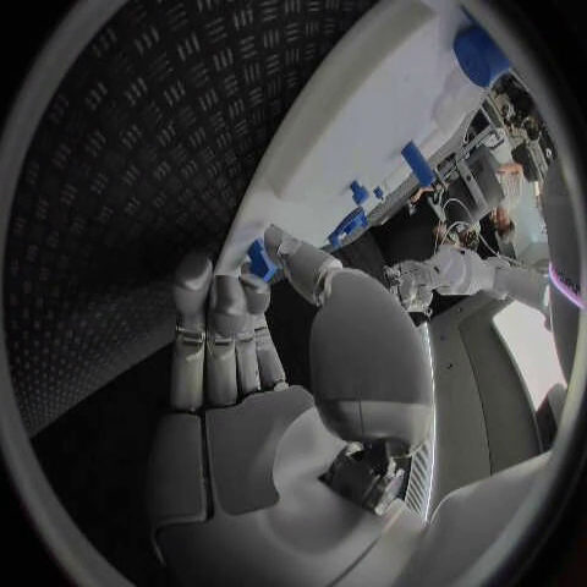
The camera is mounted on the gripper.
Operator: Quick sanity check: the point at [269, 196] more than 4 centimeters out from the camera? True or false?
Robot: True.
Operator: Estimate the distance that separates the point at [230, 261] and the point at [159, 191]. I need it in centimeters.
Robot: 7.9
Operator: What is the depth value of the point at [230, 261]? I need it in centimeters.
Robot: 12.6
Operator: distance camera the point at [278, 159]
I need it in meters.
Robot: 0.066
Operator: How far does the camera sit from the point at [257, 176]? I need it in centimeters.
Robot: 7.5
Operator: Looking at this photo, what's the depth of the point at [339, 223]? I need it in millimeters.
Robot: 255
